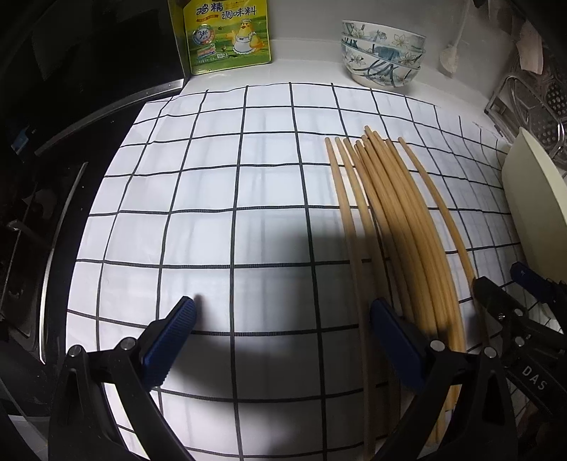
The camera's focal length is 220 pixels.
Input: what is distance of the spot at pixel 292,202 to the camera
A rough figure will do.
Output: Around 14 cm
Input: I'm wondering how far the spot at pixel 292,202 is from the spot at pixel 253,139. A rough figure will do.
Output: Around 7 cm
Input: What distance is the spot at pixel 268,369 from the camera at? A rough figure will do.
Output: Around 10 cm
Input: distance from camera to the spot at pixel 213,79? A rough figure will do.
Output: Around 23 cm
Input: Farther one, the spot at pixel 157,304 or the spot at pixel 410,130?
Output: The spot at pixel 410,130
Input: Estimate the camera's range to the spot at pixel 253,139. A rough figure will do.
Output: Around 17 cm
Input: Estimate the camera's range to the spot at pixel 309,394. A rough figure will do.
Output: Around 9 cm
